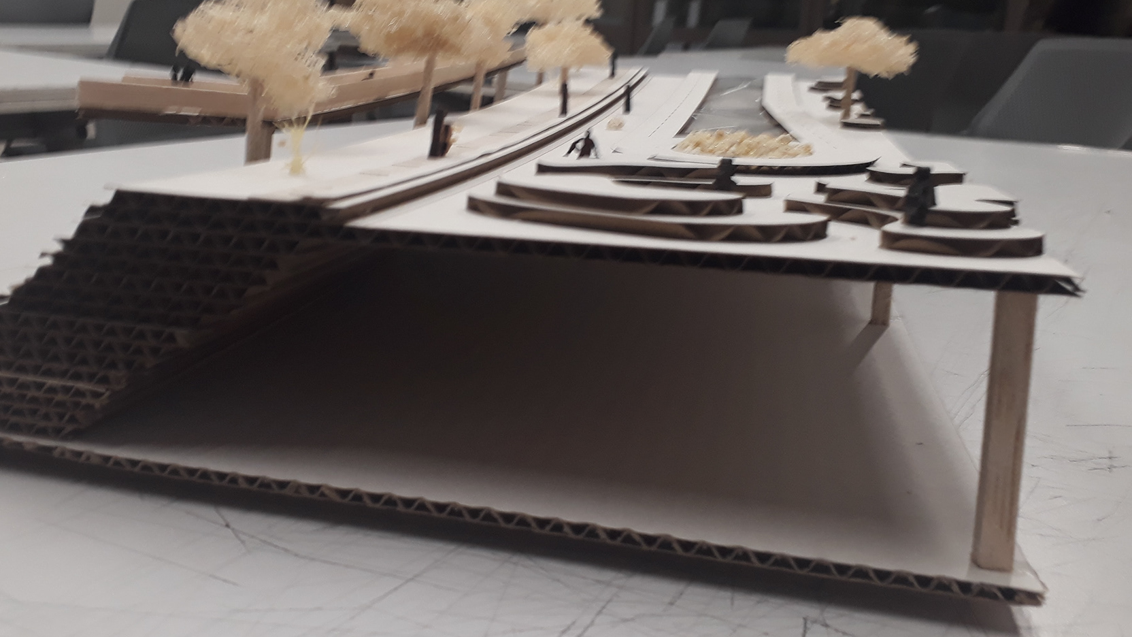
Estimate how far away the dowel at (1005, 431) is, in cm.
18.8
